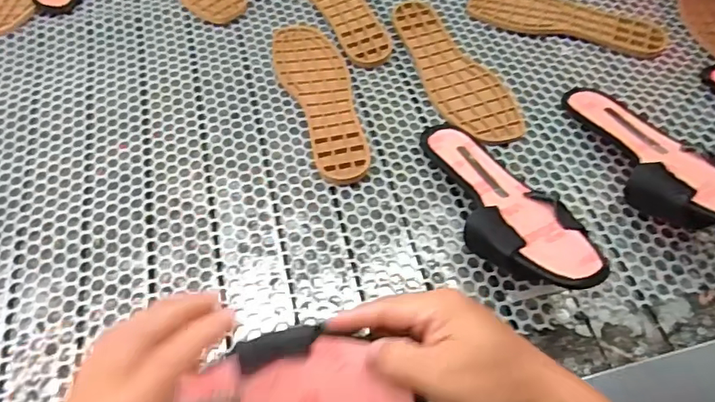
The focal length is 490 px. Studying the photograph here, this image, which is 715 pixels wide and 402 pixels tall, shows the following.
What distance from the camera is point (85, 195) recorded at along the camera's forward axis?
519 mm

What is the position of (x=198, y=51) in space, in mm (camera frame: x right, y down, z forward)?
(-212, -199, 638)

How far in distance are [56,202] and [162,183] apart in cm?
11.2

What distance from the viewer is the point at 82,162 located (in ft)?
1.78

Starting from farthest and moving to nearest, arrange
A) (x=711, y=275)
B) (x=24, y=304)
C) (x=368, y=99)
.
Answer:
1. (x=368, y=99)
2. (x=711, y=275)
3. (x=24, y=304)

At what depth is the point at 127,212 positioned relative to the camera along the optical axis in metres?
0.51

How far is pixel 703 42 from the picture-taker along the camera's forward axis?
0.69m

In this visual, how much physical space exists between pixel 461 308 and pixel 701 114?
508 mm

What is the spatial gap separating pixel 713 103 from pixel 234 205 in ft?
1.95

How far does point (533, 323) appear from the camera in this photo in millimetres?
470

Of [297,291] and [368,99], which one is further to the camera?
[368,99]

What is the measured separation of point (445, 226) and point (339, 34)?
0.31 meters

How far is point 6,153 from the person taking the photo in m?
0.55

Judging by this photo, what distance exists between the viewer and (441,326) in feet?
0.98

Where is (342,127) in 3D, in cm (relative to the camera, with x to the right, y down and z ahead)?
(-1.9, -8.7, 57.9)

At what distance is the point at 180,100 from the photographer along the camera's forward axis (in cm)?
59.5

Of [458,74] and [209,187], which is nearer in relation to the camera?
[209,187]

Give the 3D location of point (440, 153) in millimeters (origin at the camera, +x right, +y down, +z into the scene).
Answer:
(90, -53, 551)

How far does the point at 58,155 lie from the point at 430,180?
42.3 cm

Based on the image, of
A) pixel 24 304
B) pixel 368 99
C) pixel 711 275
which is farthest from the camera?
pixel 368 99

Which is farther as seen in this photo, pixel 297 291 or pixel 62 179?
pixel 62 179

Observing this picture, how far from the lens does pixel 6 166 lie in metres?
0.54

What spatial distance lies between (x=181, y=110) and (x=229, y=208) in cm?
15.5
